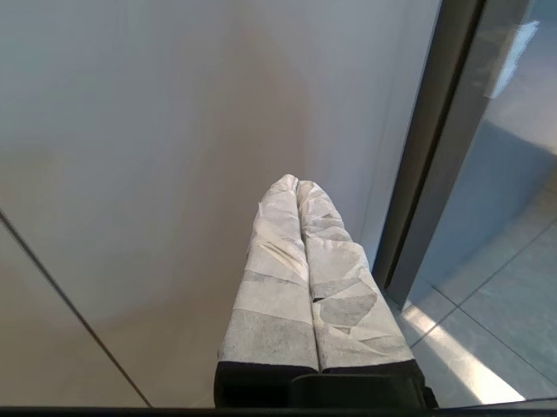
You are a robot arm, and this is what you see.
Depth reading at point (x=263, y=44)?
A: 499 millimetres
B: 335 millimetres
B
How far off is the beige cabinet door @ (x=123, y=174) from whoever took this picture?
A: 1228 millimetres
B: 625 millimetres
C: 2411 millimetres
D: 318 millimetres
D
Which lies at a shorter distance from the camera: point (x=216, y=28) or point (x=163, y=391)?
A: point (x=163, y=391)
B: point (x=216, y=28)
B
